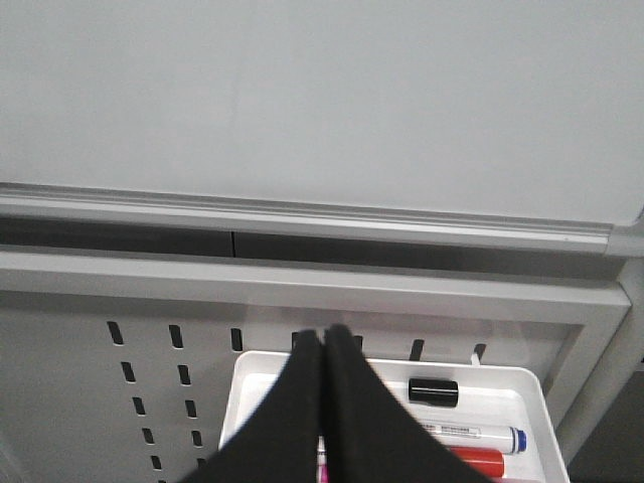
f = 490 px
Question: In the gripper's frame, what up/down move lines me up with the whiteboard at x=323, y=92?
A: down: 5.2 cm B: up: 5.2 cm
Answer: B: up: 5.2 cm

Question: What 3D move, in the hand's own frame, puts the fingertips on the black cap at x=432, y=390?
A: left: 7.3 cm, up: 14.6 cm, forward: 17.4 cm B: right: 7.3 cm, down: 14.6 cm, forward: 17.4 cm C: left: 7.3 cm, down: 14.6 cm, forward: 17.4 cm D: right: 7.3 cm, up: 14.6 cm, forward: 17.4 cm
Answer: B: right: 7.3 cm, down: 14.6 cm, forward: 17.4 cm

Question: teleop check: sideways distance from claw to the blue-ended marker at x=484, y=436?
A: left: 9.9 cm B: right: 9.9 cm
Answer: B: right: 9.9 cm

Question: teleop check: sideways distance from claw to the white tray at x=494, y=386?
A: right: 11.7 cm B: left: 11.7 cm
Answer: A: right: 11.7 cm

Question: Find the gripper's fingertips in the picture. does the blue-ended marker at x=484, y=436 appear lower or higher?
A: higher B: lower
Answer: B: lower

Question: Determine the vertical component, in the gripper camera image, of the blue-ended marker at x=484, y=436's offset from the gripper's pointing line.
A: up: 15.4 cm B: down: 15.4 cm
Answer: B: down: 15.4 cm

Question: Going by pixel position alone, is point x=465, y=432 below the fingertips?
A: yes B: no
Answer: A: yes

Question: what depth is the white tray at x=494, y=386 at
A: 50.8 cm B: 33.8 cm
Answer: B: 33.8 cm

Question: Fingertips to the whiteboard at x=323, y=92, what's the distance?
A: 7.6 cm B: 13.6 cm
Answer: B: 13.6 cm

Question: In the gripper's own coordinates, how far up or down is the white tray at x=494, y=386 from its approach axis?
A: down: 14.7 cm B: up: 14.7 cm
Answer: A: down: 14.7 cm

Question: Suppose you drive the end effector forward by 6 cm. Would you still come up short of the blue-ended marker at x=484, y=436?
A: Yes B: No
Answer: A: Yes

